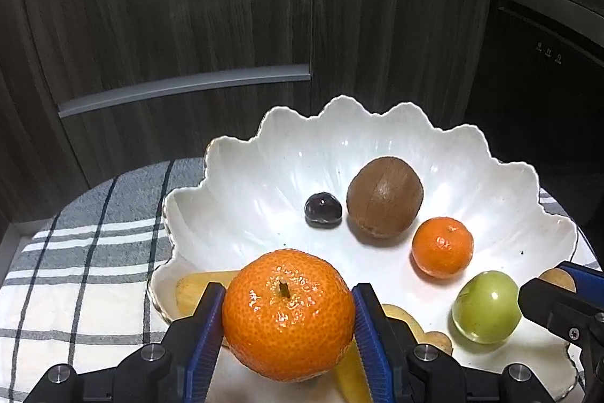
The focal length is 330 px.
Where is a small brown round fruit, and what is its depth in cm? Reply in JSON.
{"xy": [385, 194], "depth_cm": 22.6}
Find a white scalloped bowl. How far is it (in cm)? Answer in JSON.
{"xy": [245, 211], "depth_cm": 24.8}
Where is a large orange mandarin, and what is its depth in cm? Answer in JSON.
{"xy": [287, 312], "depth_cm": 9.5}
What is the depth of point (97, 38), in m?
0.52
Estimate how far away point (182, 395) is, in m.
0.07
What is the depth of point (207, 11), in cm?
53.7
